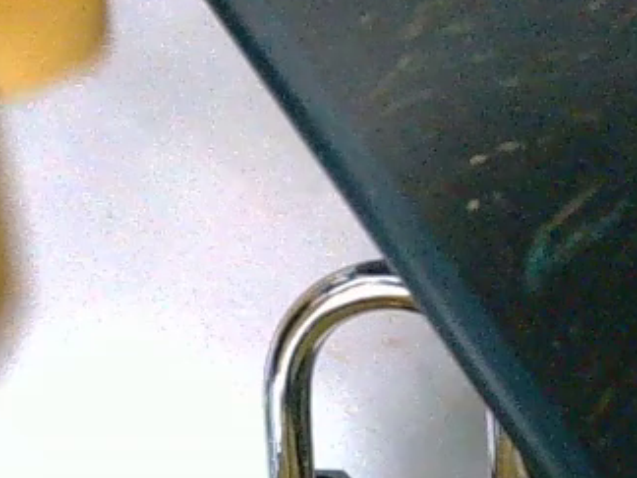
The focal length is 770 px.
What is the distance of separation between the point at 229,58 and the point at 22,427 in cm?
8.1

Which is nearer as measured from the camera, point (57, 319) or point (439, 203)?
point (439, 203)

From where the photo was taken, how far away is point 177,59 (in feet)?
0.461

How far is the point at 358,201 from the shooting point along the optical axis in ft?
0.168

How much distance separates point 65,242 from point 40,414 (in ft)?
0.110

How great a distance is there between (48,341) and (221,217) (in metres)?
0.043

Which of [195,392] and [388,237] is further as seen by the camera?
[195,392]

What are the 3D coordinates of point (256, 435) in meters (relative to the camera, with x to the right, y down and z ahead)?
(-0.011, 0.035, 0.133)

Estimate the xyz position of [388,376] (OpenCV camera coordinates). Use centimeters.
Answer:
(1.2, 2.3, 12.8)

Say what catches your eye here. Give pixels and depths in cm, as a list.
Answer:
- padlock [291, 392]: 8.0 cm

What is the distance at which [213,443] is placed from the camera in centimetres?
13.5

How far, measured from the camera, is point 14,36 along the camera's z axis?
0.079 meters

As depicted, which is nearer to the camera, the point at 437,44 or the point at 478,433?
the point at 437,44

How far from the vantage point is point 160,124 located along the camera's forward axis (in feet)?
0.462

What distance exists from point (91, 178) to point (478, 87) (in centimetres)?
11.0

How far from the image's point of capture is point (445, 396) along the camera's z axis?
0.411ft

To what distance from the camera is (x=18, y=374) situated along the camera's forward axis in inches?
5.76

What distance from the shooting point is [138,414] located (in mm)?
139
